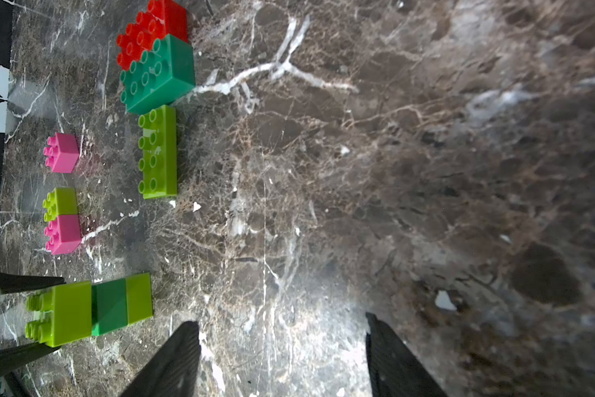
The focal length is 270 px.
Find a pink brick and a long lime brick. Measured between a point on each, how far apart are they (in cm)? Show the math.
Pink brick: at (60, 153), depth ≈ 30.5 cm
Long lime brick: at (159, 121), depth ≈ 20.3 cm
Difference in the image plane ≈ 15.8 cm
Depth difference = 30.5 - 20.3 = 10.2 cm
Total distance = sqrt(difference in the image plane^2 + depth difference^2) = sqrt(15.8^2 + 10.2^2) = 18.8 cm
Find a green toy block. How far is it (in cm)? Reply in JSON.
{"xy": [63, 303], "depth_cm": 16.2}
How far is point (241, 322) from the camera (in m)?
0.158
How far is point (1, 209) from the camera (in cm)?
53.8
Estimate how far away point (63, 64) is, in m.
0.370
